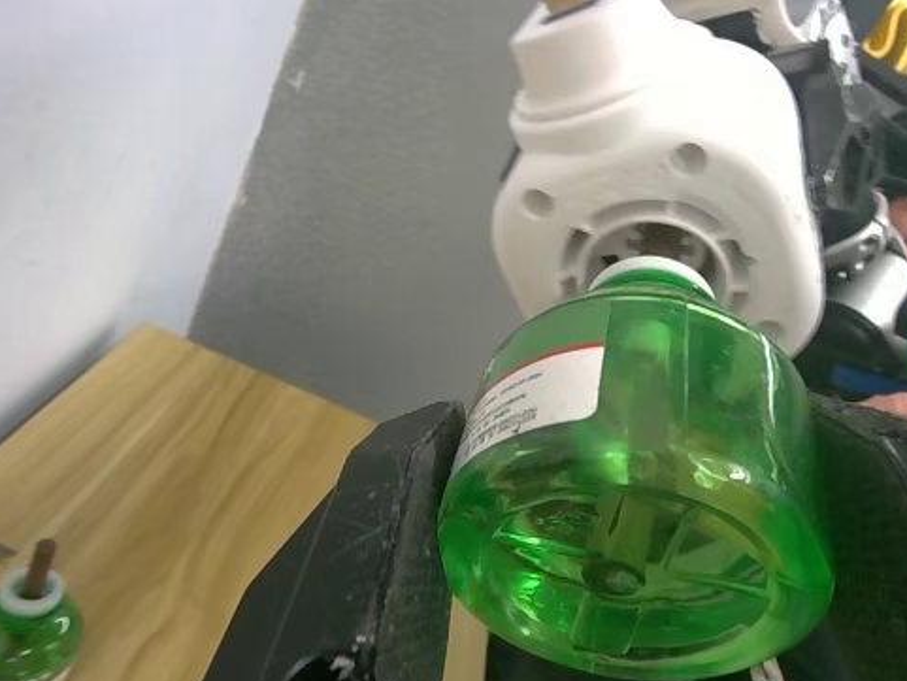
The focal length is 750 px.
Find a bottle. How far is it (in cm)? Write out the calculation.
Position in the image: (628, 529)
Opposite edges: (443, 499), (813, 448)
Apparent span = √((813 − 443)² + (499 − 448)²) = 373 px
True span ≈ 4.1 cm
Depth = focal length × true span ÷ apparent span = 750 × 4.1 ÷ 373 = 8.2 cm
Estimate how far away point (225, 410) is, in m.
0.489
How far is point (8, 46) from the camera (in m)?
0.280
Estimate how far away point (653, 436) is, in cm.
7.3
